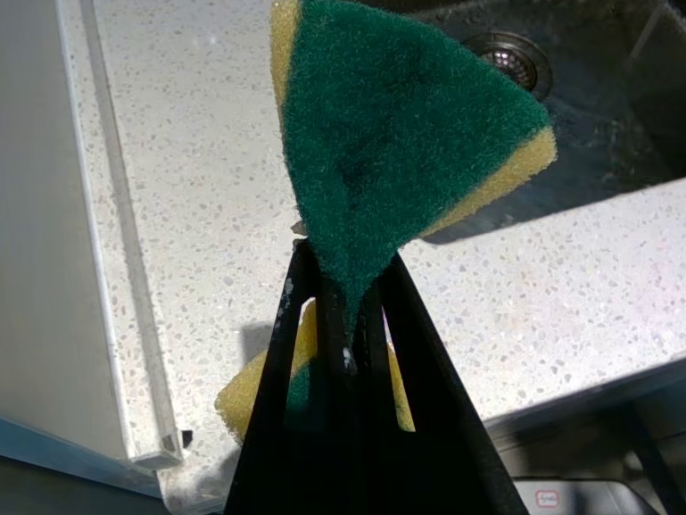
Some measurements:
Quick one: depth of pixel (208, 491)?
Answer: ~27.4 centimetres
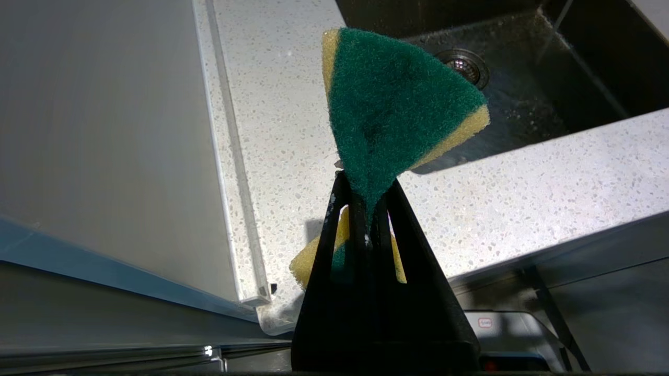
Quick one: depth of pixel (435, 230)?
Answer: ~30.4 centimetres
